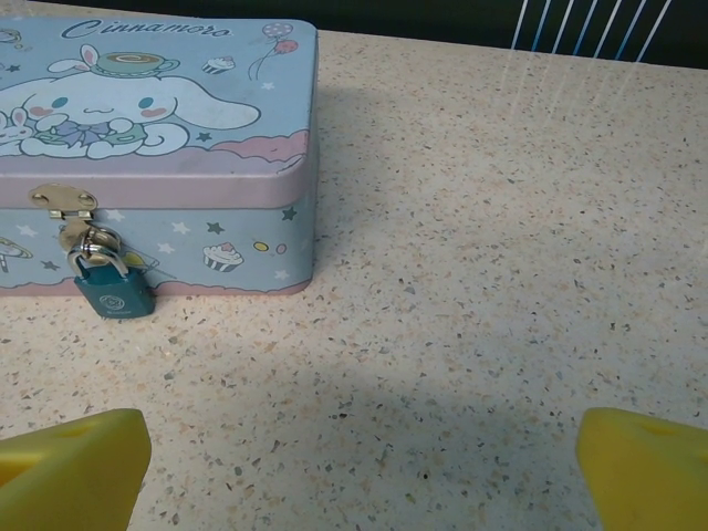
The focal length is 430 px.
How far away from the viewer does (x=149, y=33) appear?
0.699ft

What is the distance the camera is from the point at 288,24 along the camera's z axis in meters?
0.222

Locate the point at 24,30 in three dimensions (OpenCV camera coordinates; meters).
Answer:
(-0.164, -0.118, 0.212)

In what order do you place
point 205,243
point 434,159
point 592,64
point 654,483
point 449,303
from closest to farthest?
point 654,483, point 205,243, point 449,303, point 434,159, point 592,64

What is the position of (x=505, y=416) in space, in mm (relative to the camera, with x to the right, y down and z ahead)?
(60, 58, 172)

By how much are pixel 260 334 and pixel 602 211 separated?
202 millimetres

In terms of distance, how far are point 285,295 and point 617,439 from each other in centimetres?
15.3

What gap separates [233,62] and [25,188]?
100 millimetres

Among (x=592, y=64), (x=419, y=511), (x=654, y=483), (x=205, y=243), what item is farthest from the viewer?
(x=592, y=64)

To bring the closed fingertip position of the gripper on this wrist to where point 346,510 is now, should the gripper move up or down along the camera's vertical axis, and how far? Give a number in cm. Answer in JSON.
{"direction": "down", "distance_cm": 4.9}

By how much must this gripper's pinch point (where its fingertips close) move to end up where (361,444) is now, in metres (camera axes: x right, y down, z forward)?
(0.001, 0.032, 0.071)

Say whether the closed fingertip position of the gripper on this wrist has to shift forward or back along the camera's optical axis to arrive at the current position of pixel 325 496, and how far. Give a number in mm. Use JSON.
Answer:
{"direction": "forward", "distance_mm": 60}

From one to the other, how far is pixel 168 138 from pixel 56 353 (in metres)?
0.108

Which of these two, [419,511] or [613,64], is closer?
[419,511]

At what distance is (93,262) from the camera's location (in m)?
0.173

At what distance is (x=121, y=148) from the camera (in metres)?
0.155

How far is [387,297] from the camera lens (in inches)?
8.17

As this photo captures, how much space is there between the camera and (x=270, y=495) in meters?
0.153

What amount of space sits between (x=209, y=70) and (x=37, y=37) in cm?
9.5

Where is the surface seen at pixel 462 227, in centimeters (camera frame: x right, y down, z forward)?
(5.9, -2.3, 23.8)

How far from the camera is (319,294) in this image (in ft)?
0.682

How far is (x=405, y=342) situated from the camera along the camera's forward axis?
0.192 metres

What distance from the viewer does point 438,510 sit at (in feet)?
0.493

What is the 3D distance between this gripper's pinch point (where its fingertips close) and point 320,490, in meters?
0.076

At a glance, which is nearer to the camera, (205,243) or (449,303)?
(205,243)

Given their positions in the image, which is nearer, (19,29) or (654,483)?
(654,483)

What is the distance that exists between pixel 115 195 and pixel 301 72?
9.4 centimetres
